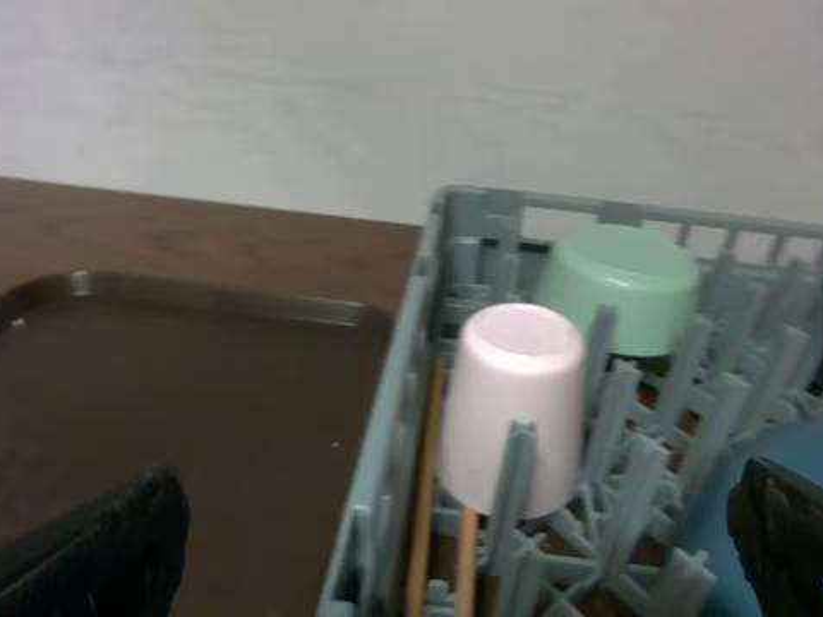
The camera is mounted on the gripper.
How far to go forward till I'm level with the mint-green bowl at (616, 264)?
26.1 centimetres
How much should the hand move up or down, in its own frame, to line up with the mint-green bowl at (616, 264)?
5.2 centimetres down
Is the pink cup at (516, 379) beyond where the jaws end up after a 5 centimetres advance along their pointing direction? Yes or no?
yes
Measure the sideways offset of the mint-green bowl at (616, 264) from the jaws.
10.4 centimetres right
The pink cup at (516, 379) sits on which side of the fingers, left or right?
right
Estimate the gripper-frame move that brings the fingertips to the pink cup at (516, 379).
2.8 centimetres right, then 5.6 centimetres down, then 13.1 centimetres forward
